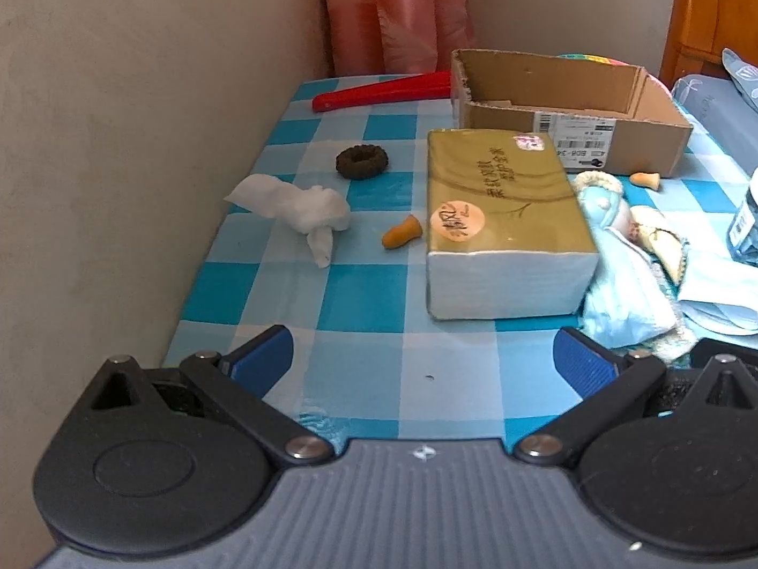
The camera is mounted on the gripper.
which is longer irl, the brown scrunchie or the cardboard box at x=510, y=243
cardboard box

To put the cardboard box at x=510, y=243 where the brown scrunchie is, should it go right or left in the photo?
left

If the robot picked up the cardboard box at x=510, y=243 and set it down at the brown scrunchie, would the object move farther from the camera or closer to the camera?
farther

I'm trying to figure out the layout here. Is the cardboard box at x=510, y=243 on the left or the right of the white tissue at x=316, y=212 in the photo?
right

